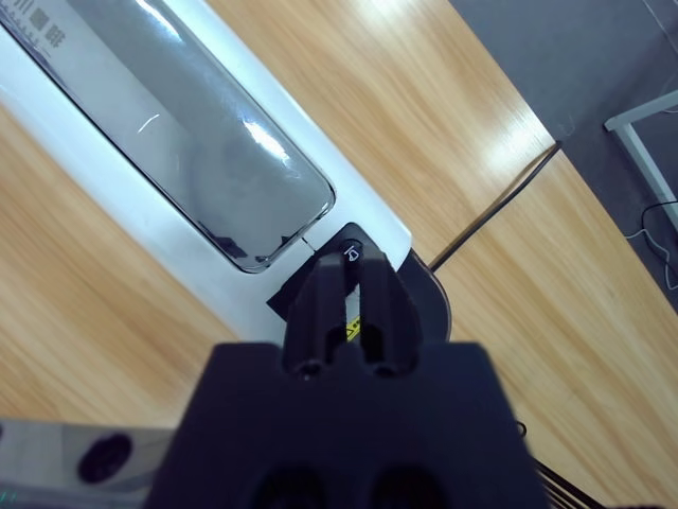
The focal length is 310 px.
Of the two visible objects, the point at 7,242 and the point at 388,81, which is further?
the point at 388,81

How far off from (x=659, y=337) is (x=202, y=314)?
625 millimetres

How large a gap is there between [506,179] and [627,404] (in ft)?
1.21

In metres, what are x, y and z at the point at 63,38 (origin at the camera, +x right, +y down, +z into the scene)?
(-0.103, -0.083, 0.108)

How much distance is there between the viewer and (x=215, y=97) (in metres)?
0.12

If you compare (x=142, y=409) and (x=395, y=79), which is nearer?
(x=142, y=409)

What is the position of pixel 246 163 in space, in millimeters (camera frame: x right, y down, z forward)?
(-40, -41, 122)

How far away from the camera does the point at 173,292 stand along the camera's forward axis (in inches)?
12.32

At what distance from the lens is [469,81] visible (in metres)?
0.39

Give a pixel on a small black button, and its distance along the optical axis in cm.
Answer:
(351, 251), 12.7 cm

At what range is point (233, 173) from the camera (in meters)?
0.12

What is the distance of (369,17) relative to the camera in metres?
0.36

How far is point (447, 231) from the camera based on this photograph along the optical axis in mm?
380

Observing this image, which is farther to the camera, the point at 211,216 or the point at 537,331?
the point at 537,331

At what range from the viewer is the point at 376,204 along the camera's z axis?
0.468 ft

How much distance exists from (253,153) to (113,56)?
0.06 m

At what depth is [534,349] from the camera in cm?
40.6

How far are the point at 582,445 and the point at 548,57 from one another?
5.032 ft
